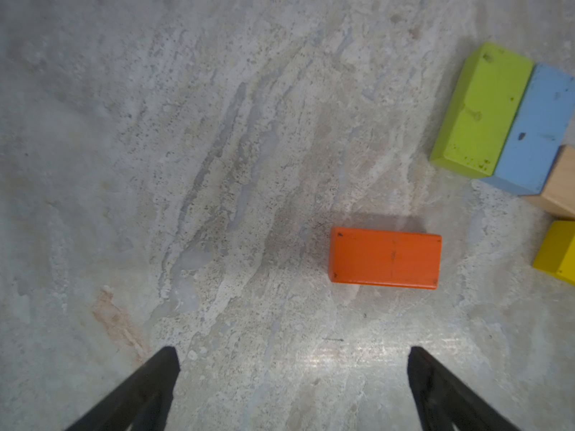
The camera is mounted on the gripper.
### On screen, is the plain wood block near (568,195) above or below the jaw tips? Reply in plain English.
The plain wood block near (568,195) appears above the jaw tips in the camera image.

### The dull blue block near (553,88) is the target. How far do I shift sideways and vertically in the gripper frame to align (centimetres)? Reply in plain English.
The sideways and vertical offset from the gripper's axis to the dull blue block near (553,88) is 14 cm to the right and 9 cm up.

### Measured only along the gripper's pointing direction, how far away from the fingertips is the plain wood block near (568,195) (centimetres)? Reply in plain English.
Along where the gripper points, the separation between its tips and the plain wood block near (568,195) is 6 cm.

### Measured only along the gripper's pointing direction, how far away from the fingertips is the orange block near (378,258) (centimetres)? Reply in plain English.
Along where the gripper points, the separation between its tips and the orange block near (378,258) is 5 cm.

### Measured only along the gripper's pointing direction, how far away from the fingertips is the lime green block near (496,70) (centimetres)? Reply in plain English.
Along where the gripper points, the separation between its tips and the lime green block near (496,70) is 8 cm.

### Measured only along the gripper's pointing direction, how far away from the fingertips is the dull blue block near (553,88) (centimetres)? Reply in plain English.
Along where the gripper points, the separation between its tips and the dull blue block near (553,88) is 8 cm.

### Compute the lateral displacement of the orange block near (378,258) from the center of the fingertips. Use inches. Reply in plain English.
The horizontal offset in the image from the tool tip to the orange block near (378,258) is 2 in to the right.

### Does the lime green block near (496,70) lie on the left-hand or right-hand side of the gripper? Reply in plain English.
Relative to the end effector, the lime green block near (496,70) falls on the right.

